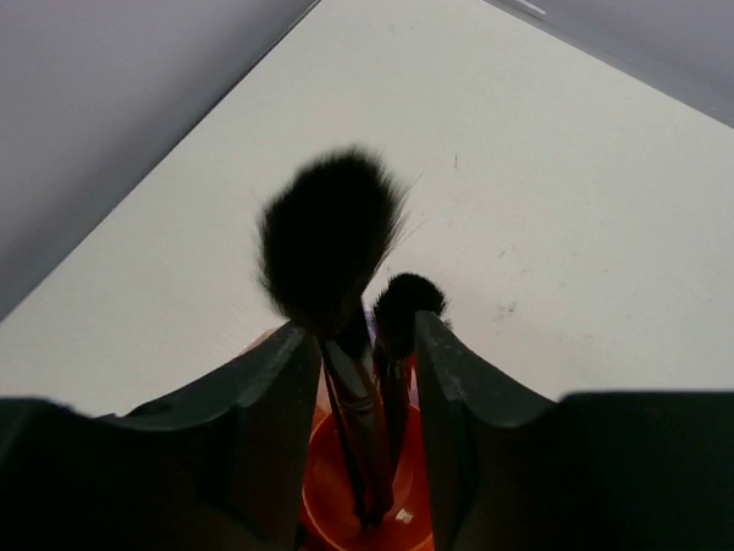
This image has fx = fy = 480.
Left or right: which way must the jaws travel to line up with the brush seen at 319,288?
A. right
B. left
B. left
